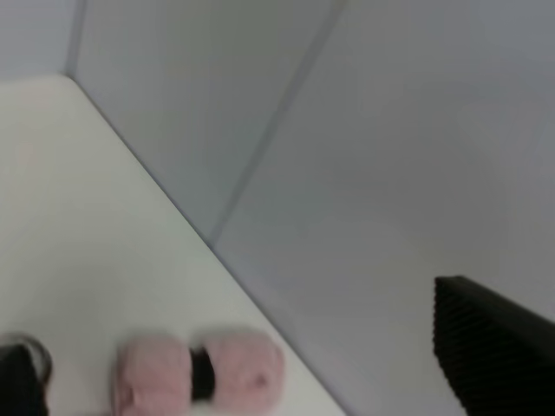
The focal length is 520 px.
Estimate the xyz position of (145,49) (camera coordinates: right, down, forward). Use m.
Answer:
(-0.159, -0.197, 0.642)

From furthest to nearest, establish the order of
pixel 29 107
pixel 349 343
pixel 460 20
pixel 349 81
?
pixel 29 107 → pixel 349 343 → pixel 349 81 → pixel 460 20

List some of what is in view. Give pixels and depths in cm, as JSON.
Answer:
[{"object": "grey wall", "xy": [364, 130], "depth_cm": 46.0}]

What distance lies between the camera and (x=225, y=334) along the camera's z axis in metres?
0.612

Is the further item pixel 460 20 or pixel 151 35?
pixel 151 35

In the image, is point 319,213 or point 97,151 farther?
point 97,151

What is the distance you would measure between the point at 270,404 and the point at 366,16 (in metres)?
0.397

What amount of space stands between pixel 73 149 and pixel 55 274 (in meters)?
0.194

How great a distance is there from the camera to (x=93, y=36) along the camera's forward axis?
0.710 metres

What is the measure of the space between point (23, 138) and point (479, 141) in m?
0.551

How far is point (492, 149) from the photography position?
38.8 centimetres

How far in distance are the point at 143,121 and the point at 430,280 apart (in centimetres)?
42.8

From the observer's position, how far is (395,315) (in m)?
0.511

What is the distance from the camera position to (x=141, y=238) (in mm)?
651

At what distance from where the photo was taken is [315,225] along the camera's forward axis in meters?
0.544

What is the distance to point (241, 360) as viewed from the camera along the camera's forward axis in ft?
1.817

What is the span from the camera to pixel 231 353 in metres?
0.556

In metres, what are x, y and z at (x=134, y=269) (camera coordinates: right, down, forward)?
(-0.167, 0.069, 0.619)
